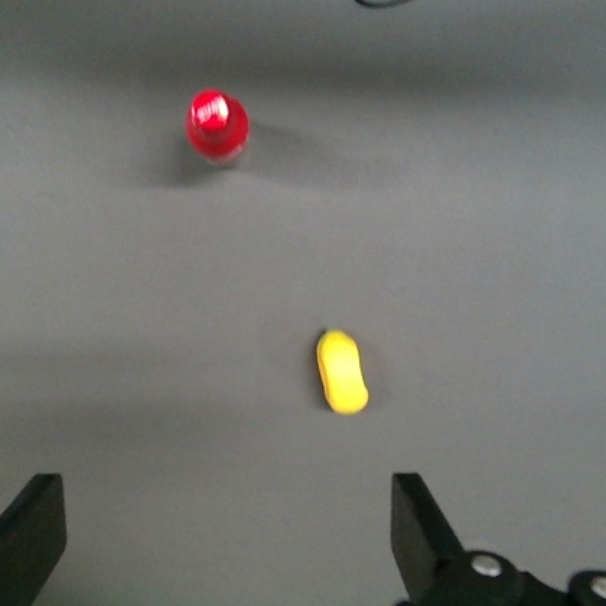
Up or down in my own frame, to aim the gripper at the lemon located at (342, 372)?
down

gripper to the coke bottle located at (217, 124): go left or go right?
left

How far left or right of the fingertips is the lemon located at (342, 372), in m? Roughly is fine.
right by 0.09 metres

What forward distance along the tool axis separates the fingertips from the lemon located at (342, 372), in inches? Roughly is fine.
about 15 inches

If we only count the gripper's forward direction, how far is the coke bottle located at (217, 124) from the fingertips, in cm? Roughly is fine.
about 24 centimetres

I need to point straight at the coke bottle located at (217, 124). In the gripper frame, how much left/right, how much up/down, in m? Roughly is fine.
left by 0.02 metres; up by 0.14 metres

